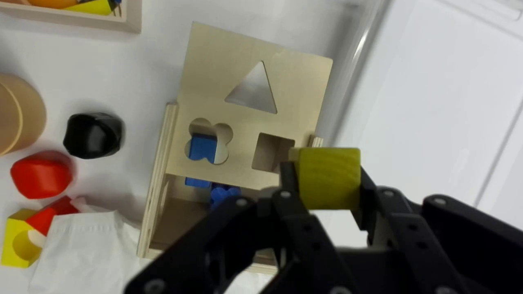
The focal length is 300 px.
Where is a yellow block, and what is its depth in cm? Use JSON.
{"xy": [328, 179], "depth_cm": 14.6}
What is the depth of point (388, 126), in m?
0.306
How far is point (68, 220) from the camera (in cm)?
32.7
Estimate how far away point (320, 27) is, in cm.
39.2
